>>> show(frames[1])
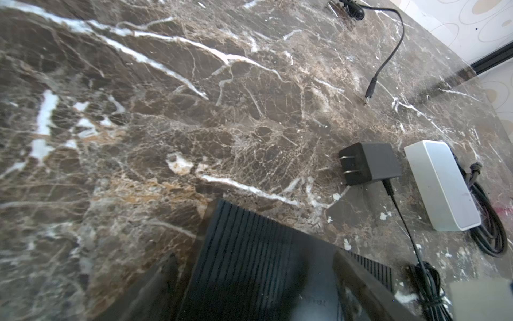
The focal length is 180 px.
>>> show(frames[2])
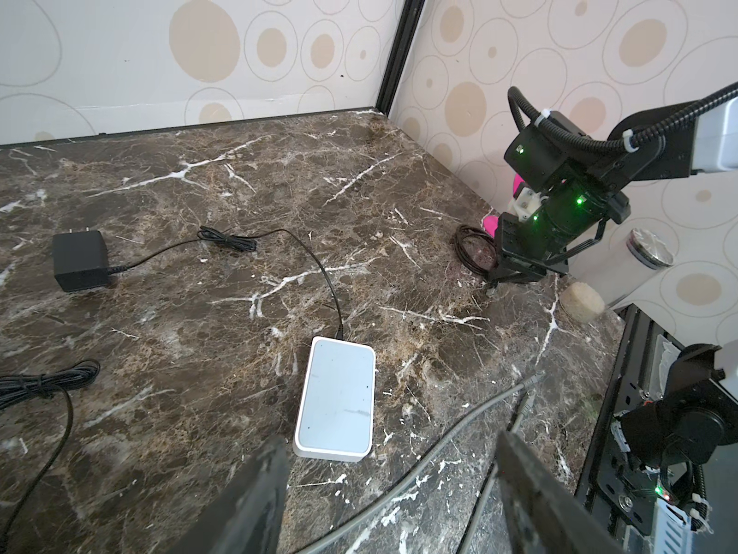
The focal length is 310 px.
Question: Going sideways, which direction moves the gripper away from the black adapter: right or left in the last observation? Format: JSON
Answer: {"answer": "right"}

